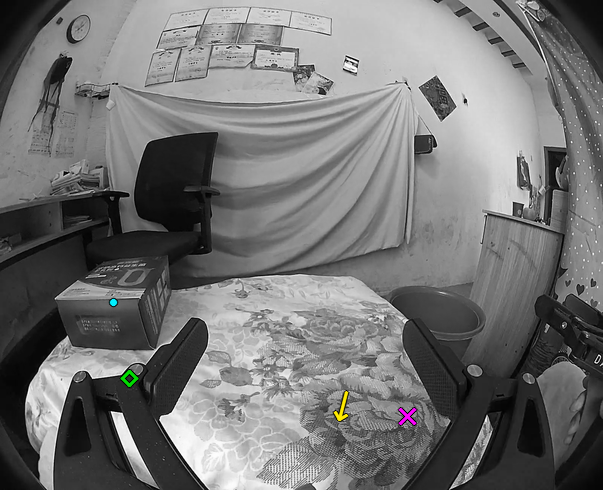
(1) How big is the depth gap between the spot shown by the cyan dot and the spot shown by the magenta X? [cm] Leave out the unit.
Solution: 4.8
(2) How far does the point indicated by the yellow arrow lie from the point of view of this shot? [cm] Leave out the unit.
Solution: 15.0
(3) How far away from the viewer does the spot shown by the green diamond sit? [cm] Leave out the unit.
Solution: 5.5
